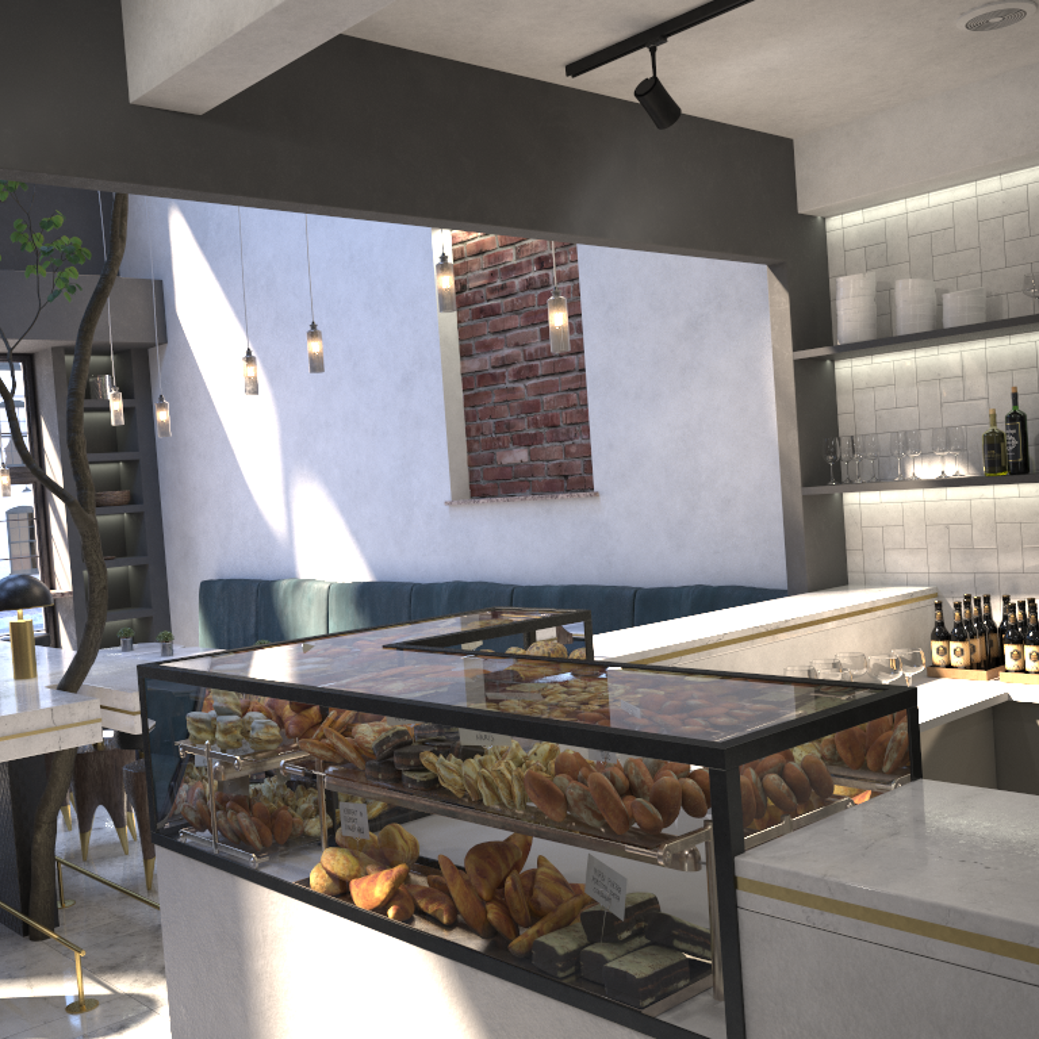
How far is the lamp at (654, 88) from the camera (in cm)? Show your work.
Opposite edges: (648, 46), (676, 121)
True span ≈ 23.9 cm
Span in pixels = √((676 - 648)² + (121 - 46)²) = 80 px
Focal length ≈ 1200 px
Depth = focal length · true span / span in pixels = 1200 · 23.9 / 80 = 358.5 cm
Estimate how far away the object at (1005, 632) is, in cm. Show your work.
Opposite edges: (1006, 594), (1006, 669)
True span ≈ 28.1 cm
Span in pixels = 669 - 594 = 75 px
Depth = focal length · true span / span in pixels = 1200 · 28.1 / 75 = 449.6 cm
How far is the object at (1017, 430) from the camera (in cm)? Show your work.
Opposite edges: (1013, 386), (1020, 474)
True span ≈ 32.0 cm
Span in pixels = √((1020 - 1013)² + (474 - 386)²) = 88 px
Depth = focal length · true span / span in pixels = 1200 · 32.0 / 88 = 436.4 cm
